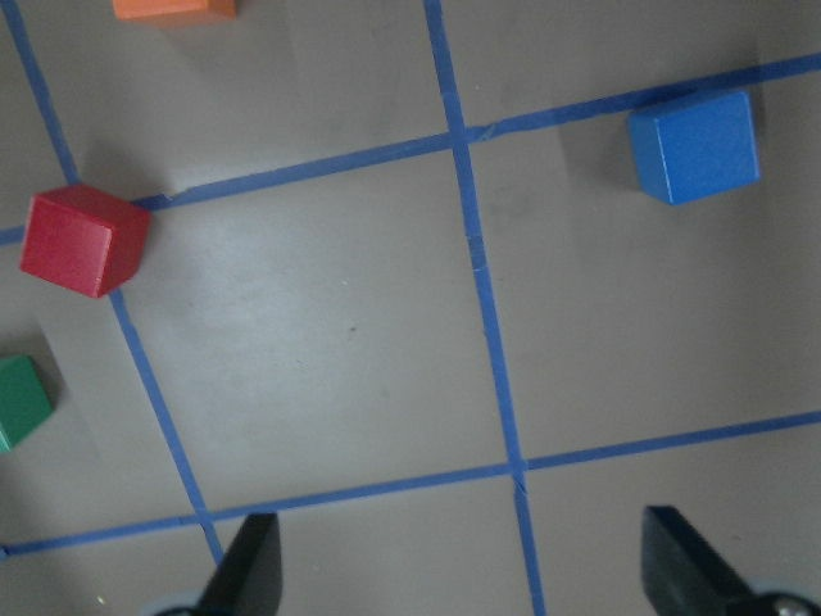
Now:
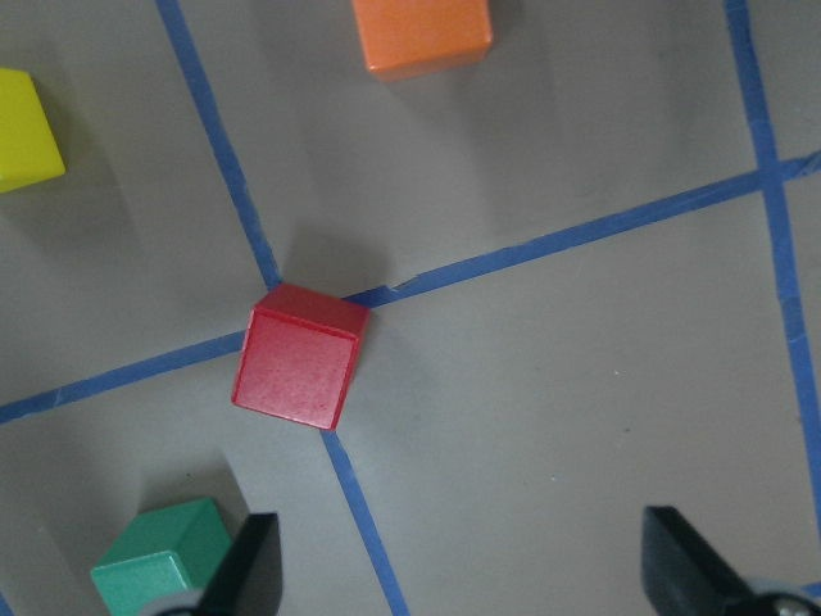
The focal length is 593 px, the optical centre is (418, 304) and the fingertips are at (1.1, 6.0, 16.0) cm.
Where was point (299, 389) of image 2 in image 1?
[73, 265]
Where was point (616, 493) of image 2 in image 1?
[346, 378]
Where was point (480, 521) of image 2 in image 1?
[242, 392]
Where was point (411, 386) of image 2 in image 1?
[185, 278]
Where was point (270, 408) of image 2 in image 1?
[52, 278]
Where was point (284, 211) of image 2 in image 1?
[80, 124]
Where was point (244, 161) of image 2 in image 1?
[48, 79]
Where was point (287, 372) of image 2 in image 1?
[63, 250]
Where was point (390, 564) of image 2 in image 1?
[172, 421]
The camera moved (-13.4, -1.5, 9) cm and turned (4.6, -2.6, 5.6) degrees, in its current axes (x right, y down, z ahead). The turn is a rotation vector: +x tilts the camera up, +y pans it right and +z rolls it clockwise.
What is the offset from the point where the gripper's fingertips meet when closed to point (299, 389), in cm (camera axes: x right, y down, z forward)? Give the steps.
Same point in image 1: (73, 265)
Lens distortion: small
Corrected for the turn = (73, 265) rotated by (-4.6, 2.6, -5.6) degrees = (108, 345)
Disparity in x = 108 - 299 = -191 px
Pixels from centre = 108 - 418 = -310 px
Depth = (focal length * move right - pixels from centre * move ahead) / disparity = (593 * (-13.4) - (-310) * 9) / (-191) = (-7946.2 - (-2790)) / (-191) = -5156.2 / (-191) = 27.0 cm
Right of the camera = (x - centre x) * depth / focal length = (299 - 418) * 27.0 / 593 = -5.4 cm
Down from the camera = (y - centre y) * depth / focal length = (389 - 304) * 27.0 / 593 = 3.9 cm
From the fingertips = (right, down, depth) - fingertips = (-5.4, 3.9, 27.0) - (1.1, 6.0, 16.0) = (-6.5, -2.1, 11.0) cm
Between the fingers? no
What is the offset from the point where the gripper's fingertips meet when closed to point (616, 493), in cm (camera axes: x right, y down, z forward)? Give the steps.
Same point in image 1: (346, 378)
Lens distortion: small
Corrected for the turn = (346, 378) rotated by (-4.6, 2.6, -5.6) degrees = (382, 432)
Disparity in x = 382 - 616 = -234 px
Pixels from centre = 382 - 418 = -36 px
Depth = (focal length * move right - pixels from centre * move ahead) / disparity = (593 * (-13.4) - (-36) * 9) / (-234) = (-7946.2 - (-324)) / (-234) = -7622.2 / (-234) = 32.6 cm
Right of the camera = (x - centre x) * depth / focal length = (616 - 418) * 32.6 / 593 = 10.9 cm
Down from the camera = (y - centre y) * depth / focal length = (493 - 304) * 32.6 / 593 = 10.4 cm
From the fingertips = (right, down, depth) - fingertips = (10.9, 10.4, 32.6) - (1.1, 6.0, 16.0) = (9.8, 4.4, 16.6) cm
Between the fingers? no
